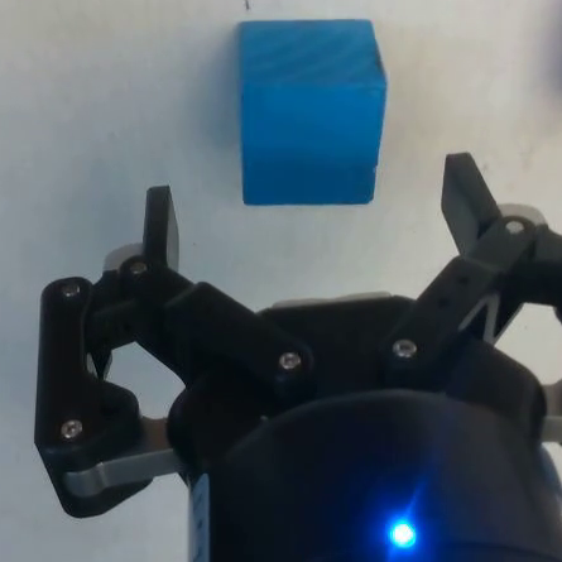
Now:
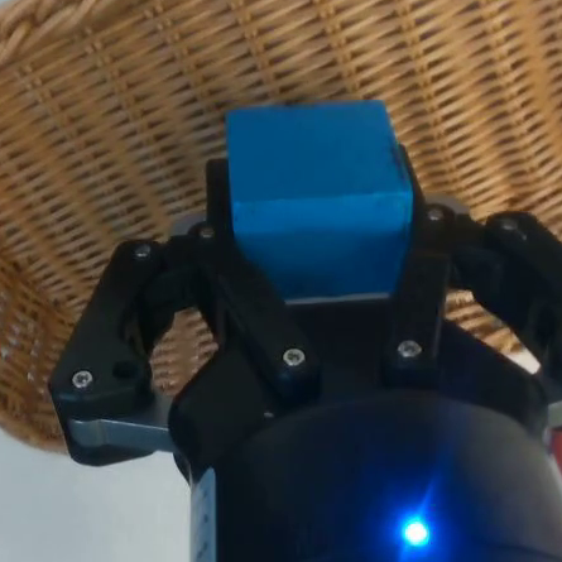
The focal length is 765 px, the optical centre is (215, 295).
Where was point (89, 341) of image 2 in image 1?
moved
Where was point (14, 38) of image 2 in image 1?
out of view
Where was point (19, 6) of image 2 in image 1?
out of view
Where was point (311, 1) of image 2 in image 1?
out of view
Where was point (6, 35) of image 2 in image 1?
out of view
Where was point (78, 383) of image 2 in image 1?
moved
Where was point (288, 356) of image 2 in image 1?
moved
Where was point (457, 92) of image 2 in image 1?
out of view
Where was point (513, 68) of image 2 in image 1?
out of view
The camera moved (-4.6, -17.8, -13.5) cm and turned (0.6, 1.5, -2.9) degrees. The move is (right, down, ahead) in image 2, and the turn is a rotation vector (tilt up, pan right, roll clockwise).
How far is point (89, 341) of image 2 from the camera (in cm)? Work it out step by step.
Same point in image 1: it moved, so can't triangulate
Depth by eye ≈ 16.2 cm
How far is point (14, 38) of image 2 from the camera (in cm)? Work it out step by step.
Same point in image 1: out of view, so can't triangulate
Depth by eye ≈ 21.1 cm
